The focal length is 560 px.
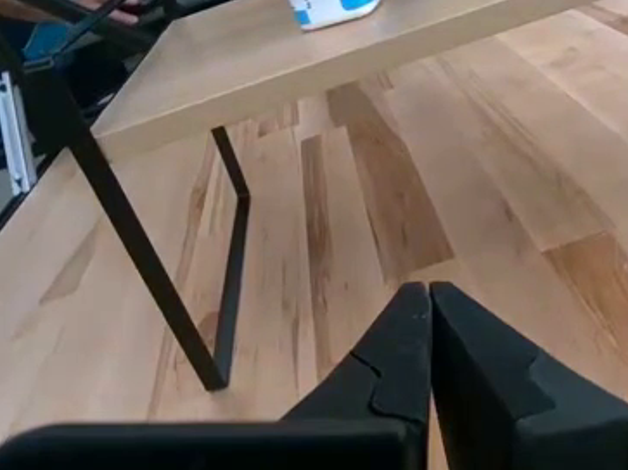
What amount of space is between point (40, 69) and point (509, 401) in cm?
20.0

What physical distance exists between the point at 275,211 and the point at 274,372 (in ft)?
0.512

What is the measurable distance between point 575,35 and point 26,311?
0.516 m

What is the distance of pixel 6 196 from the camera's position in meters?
0.659

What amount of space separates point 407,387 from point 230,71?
7.86 inches

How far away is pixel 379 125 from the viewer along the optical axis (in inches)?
18.84

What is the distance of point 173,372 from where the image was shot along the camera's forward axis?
0.325 meters

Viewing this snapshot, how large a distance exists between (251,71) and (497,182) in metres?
0.196

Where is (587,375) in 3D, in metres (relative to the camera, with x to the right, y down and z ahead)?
(0.116, 0.060, 0.228)

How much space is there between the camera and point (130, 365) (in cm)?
34.5

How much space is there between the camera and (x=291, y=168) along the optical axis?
47.2cm

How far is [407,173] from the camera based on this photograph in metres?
0.403

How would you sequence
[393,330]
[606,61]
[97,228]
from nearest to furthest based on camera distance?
[393,330], [606,61], [97,228]

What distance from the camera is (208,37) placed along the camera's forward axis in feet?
1.005

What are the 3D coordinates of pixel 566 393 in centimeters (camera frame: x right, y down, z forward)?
(2.9, 1.8, 6.1)

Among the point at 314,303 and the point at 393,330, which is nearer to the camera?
the point at 393,330

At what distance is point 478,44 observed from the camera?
550 mm

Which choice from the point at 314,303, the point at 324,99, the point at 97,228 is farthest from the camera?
the point at 324,99

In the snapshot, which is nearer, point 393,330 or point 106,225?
point 393,330

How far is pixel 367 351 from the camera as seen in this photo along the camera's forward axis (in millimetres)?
75

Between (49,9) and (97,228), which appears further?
(49,9)

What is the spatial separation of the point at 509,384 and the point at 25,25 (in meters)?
0.784

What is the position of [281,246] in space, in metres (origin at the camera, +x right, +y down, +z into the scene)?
(-0.021, 0.007, 0.387)
